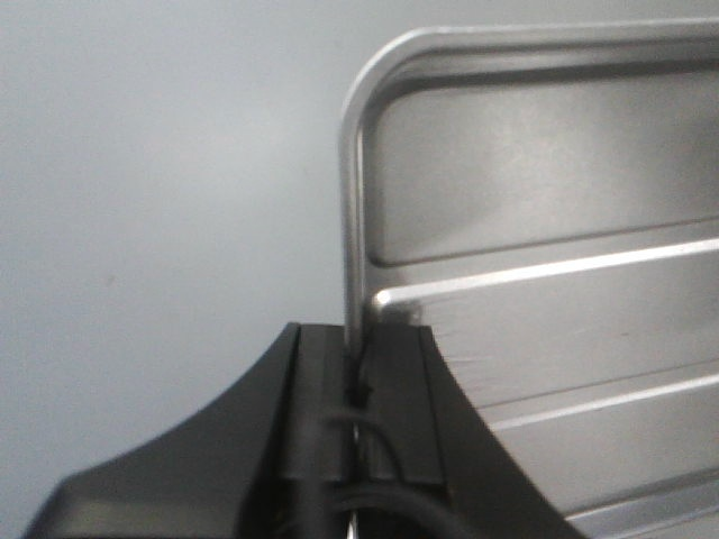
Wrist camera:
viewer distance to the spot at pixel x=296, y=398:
4 inches.
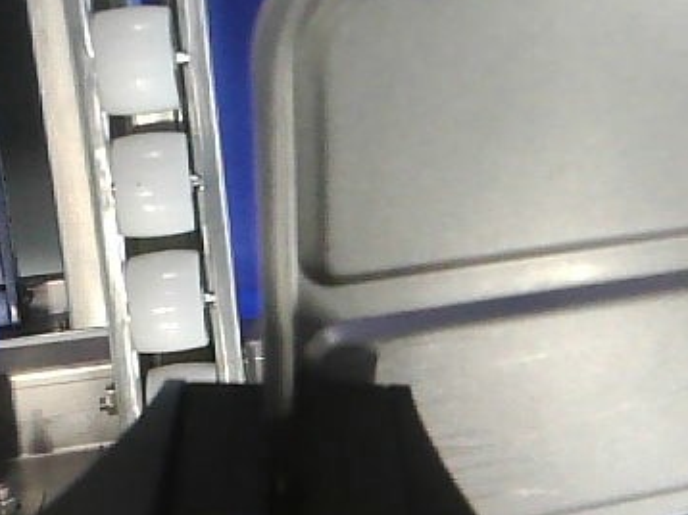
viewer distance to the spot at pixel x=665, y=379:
6 inches.
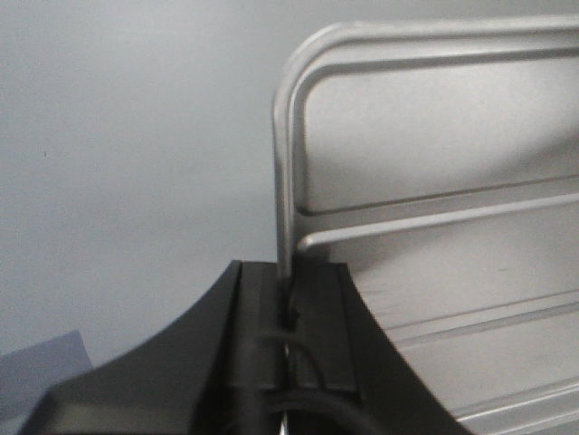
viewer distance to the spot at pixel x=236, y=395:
3 inches.
